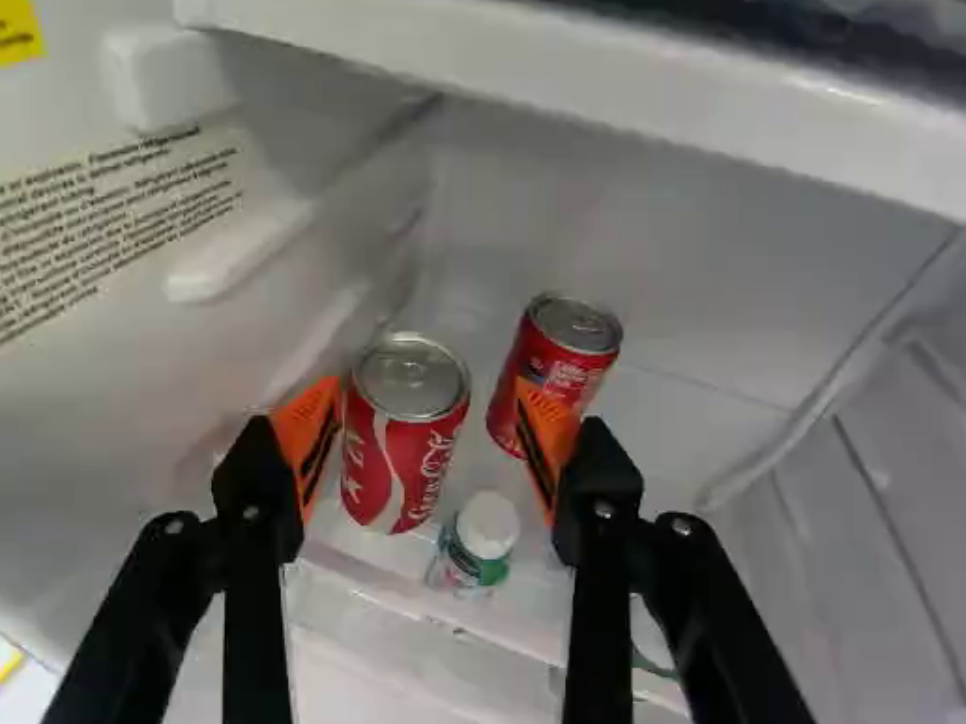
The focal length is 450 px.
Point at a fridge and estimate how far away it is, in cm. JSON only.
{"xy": [336, 100], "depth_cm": 18.4}
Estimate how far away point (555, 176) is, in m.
0.352
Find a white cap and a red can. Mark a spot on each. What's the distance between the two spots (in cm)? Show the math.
White cap: pixel (489, 524), depth ≈ 29.5 cm
Red can: pixel (410, 384), depth ≈ 20.1 cm
Gap across the image ≈ 11.7 cm
Depth gap = 29.5 − 20.1 = 9.4 cm
Straight-line distance = √(gap across the image² + depth gap²) = √(11.7² + 9.4²) = 15.0 cm
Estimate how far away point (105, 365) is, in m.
0.116
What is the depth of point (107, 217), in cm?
10.3
